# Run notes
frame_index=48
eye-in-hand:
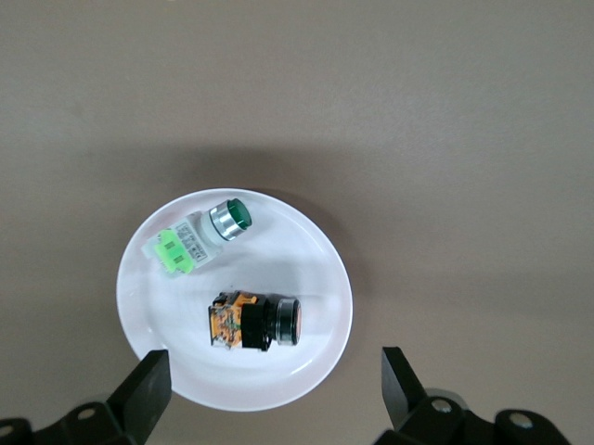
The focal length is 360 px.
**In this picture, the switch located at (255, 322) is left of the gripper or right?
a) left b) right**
a

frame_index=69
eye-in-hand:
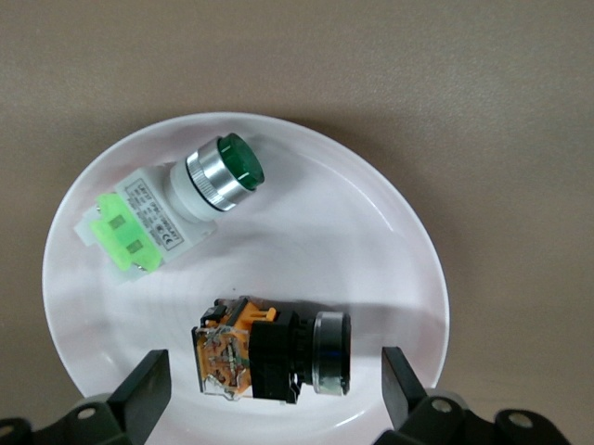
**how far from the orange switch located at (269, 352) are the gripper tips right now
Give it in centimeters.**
1.5cm

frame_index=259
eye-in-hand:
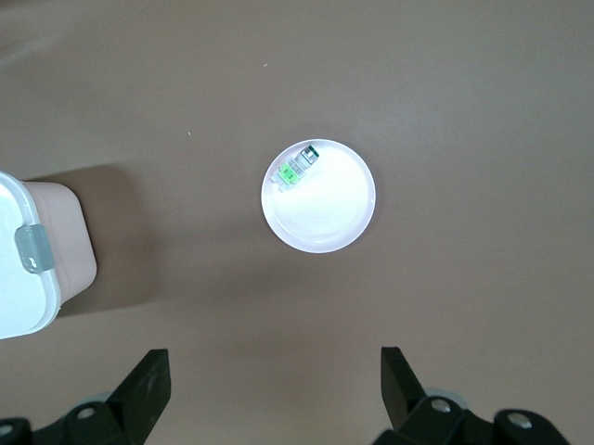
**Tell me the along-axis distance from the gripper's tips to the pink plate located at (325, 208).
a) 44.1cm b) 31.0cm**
a

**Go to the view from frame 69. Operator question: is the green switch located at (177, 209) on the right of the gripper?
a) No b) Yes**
a

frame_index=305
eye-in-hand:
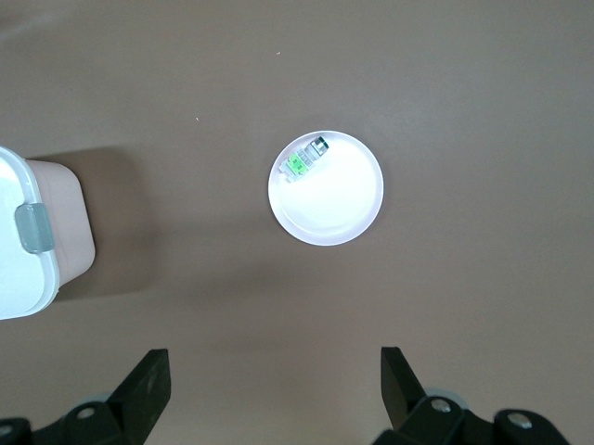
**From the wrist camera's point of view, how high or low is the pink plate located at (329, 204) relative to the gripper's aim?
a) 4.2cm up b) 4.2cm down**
a

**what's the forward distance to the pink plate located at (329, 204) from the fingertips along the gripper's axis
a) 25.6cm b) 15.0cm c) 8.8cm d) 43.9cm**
d

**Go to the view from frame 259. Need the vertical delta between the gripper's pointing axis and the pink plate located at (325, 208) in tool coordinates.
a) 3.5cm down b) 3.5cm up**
b

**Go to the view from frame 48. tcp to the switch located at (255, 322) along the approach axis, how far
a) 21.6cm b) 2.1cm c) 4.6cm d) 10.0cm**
d

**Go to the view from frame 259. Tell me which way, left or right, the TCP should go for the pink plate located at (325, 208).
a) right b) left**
a

